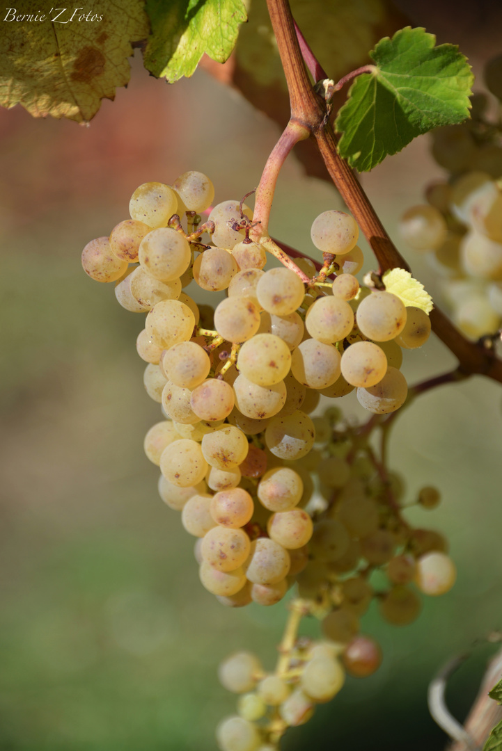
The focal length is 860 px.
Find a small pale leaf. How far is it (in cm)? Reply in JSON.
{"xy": [403, 97], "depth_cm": 22.2}
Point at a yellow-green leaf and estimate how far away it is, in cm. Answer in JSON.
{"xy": [407, 289], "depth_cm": 21.7}
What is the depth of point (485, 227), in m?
0.292
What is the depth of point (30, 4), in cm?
23.2
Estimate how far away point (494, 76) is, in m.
0.294
